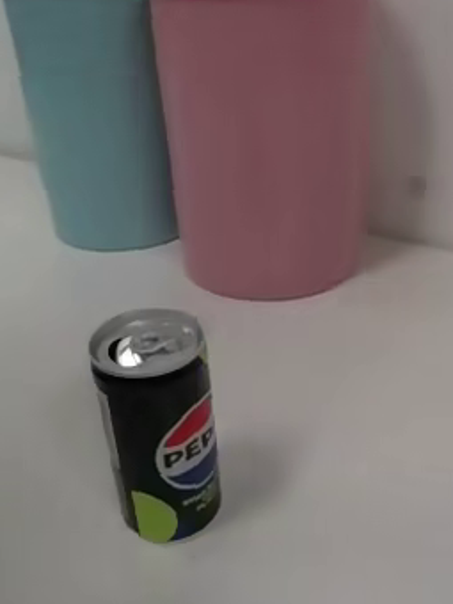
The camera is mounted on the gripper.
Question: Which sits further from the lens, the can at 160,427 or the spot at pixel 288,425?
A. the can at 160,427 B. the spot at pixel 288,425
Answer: B

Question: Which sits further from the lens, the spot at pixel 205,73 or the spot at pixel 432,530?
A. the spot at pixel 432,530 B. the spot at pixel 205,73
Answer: B

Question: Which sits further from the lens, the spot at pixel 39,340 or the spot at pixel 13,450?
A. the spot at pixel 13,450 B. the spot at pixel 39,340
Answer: B

